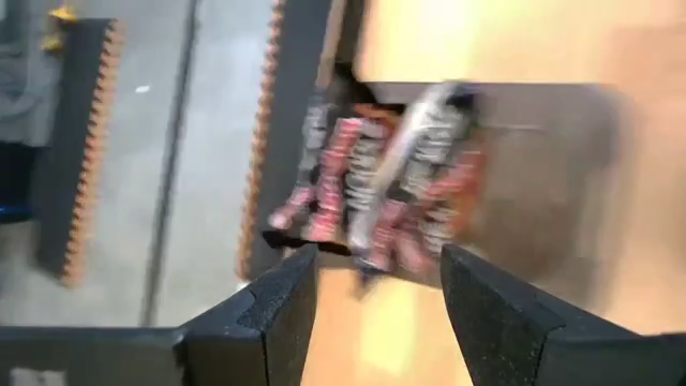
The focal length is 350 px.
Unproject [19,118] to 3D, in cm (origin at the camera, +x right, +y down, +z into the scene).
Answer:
(-201.9, -48.5, 212.5)

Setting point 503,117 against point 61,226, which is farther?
point 61,226

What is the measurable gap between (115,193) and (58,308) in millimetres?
774

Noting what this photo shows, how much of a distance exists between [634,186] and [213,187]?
1.486 m

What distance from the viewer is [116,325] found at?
5.625 feet

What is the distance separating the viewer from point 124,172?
68.79 inches

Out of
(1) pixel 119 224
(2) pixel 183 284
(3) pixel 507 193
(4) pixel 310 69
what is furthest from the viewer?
(1) pixel 119 224

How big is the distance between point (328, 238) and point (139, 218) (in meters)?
1.764

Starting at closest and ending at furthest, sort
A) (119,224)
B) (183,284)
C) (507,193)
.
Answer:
(507,193) → (183,284) → (119,224)

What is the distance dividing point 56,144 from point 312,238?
2446 mm

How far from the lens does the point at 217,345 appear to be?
0.139 ft

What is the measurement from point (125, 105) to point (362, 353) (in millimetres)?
1950

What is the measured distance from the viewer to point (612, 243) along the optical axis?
249 millimetres

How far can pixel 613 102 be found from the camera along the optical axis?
9.90 inches

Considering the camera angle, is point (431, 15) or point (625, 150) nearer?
point (625, 150)

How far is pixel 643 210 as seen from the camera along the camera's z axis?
24.2 centimetres

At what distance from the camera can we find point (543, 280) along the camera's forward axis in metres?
0.265

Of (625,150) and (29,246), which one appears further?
(29,246)

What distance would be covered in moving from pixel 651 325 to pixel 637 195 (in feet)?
0.297

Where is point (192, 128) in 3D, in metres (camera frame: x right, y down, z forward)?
(-0.702, -0.314, 1.579)

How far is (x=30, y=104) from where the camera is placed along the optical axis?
6.962ft

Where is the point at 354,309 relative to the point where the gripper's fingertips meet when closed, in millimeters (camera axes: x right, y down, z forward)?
(-2, 87, 217)

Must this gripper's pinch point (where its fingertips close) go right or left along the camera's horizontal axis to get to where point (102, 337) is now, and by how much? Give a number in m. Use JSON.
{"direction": "left", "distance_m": 0.035}

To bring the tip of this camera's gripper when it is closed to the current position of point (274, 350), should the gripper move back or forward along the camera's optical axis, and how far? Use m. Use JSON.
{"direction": "back", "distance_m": 0.046}

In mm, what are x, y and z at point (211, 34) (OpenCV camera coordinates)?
(-609, -734, 1561)

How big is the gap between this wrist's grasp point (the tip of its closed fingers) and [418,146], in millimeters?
124

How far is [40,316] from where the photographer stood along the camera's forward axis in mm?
1976
